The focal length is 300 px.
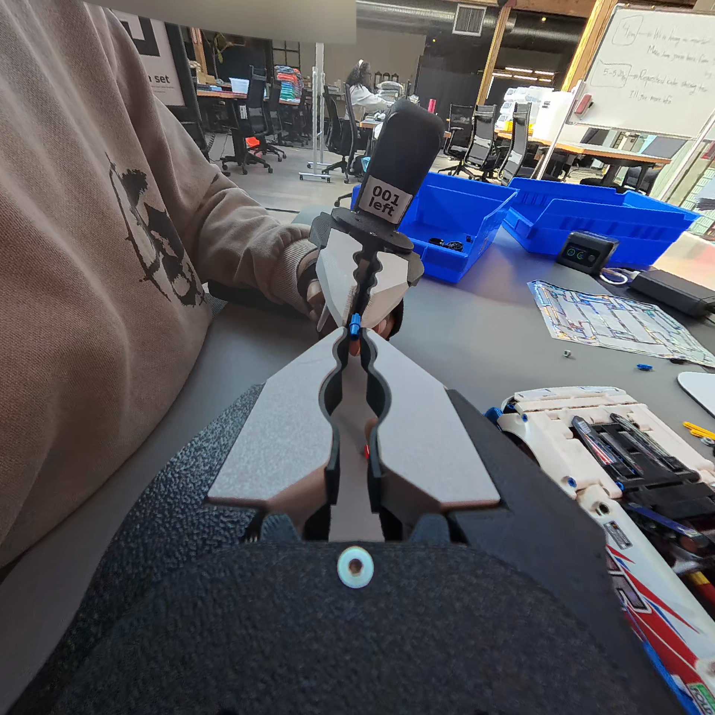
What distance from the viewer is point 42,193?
167 millimetres

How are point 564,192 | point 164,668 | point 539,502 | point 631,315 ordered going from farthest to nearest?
point 564,192
point 631,315
point 539,502
point 164,668

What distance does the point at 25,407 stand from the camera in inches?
5.76

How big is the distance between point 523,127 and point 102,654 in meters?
3.87

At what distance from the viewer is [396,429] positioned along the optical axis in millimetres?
80

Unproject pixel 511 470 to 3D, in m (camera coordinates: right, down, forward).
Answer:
(0.036, 0.026, 0.070)

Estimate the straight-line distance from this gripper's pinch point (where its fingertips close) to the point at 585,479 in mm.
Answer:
160

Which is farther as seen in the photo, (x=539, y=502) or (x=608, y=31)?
(x=608, y=31)

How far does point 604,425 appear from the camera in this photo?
0.683 ft

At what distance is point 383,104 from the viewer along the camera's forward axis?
331.3 centimetres

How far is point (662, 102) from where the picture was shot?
2.11 meters

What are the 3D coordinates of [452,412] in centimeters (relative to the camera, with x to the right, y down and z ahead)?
(2.7, 1.6, 8.6)

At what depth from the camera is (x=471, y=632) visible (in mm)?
43

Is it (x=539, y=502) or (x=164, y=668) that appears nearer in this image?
(x=164, y=668)

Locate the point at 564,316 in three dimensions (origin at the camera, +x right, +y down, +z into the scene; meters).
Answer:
(0.289, -0.057, 0.419)

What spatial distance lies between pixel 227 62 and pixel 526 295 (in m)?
6.84

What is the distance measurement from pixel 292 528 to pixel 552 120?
4777mm

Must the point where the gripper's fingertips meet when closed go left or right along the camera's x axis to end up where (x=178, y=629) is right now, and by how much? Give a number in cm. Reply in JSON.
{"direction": "left", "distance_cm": 2.6}

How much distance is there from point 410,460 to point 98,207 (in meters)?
0.26

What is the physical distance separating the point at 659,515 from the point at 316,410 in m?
0.19

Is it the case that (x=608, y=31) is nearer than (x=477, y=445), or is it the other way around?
(x=477, y=445)

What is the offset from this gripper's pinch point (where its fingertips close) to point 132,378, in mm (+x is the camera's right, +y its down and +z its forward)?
(-158, 29, 58)

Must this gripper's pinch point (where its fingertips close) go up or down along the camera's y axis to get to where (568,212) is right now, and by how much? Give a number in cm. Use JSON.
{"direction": "up", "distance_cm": 25.5}

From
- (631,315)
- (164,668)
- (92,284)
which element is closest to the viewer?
(164,668)

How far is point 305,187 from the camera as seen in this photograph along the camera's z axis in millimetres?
3810

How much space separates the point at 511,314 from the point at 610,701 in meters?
0.43

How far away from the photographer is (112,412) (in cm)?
19.1
